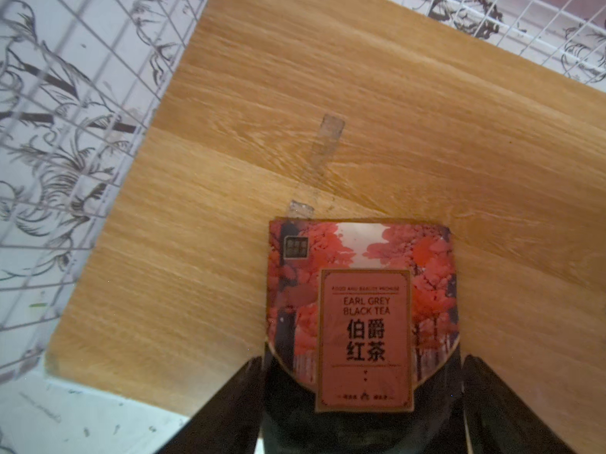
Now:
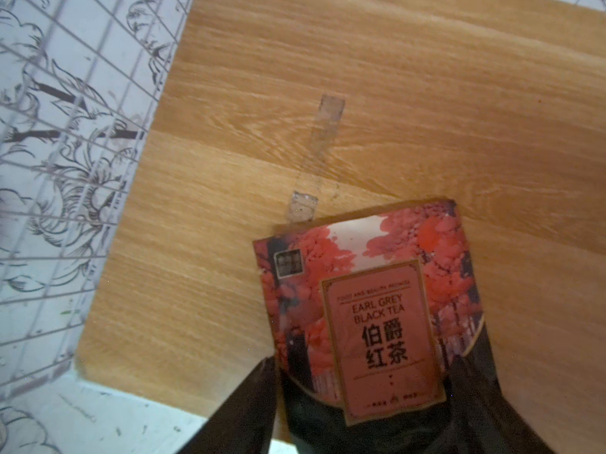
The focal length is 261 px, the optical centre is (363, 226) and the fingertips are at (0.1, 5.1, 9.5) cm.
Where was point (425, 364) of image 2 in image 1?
[400, 370]
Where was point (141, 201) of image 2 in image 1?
[134, 196]
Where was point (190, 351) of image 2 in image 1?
[175, 349]
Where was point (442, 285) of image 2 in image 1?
[427, 298]
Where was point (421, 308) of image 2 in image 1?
[405, 315]
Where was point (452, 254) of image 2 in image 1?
[441, 274]
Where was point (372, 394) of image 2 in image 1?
[345, 386]
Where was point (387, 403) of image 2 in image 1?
[358, 398]
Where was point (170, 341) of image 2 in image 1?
[155, 339]
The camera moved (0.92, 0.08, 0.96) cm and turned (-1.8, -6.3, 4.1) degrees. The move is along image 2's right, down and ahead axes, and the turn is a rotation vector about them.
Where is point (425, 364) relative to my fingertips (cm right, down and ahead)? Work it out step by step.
In image 1: (400, 370)
Lens distortion: small, but non-square pixels can throw off triangulation
Estimated depth: about 8.8 cm
Right of the camera: about 2.1 cm
Down from the camera: about 4.3 cm
Offset = (right, down, depth) - fingertips = (2.1, 4.3, 8.8) - (0.1, 5.1, 9.5) = (2.0, -0.8, -0.7) cm
Between the fingers? maybe
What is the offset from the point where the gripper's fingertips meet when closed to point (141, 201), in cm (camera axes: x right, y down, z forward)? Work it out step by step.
In image 1: (134, 196)
Lens distortion: small
Corrected for the turn = (134, 196) rotated by (1.8, 6.3, -4.1) degrees = (178, 205)
Parallax in x = 178 - 141 = 37 px
Pixels from centre = 178 - 363 = -185 px
Depth = (focal length * move right - pixels from centre * move ahead) / parallax = (261 * 0.92 - (-185) * 0.96) / 37 = (240.12 - (-177.6)) / 37 = 417.72 / 37 = 11.3 cm
Right of the camera = (x - centre x) * depth / focal length = (141 - 363) * 11.3 / 261 = -9.6 cm
Down from the camera = (y - centre y) * depth / focal length = (201 - 226) * 11.3 / 261 = -1.1 cm
Offset = (right, down, depth) - fingertips = (-9.6, -1.1, 11.3) - (0.1, 5.1, 9.5) = (-9.7, -6.2, 1.8) cm
Between the fingers? no
